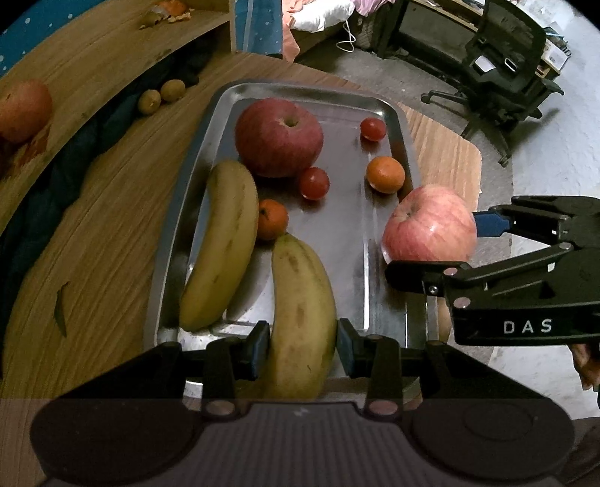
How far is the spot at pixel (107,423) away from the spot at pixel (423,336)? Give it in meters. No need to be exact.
0.19 m.
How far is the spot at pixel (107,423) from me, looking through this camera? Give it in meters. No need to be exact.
0.04 m.
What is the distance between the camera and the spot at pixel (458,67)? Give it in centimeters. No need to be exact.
152 cm.
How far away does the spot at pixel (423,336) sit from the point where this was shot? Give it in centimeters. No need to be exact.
18 cm.
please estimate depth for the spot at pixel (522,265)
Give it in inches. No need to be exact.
4 in.
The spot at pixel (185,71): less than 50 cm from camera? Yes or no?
Yes.
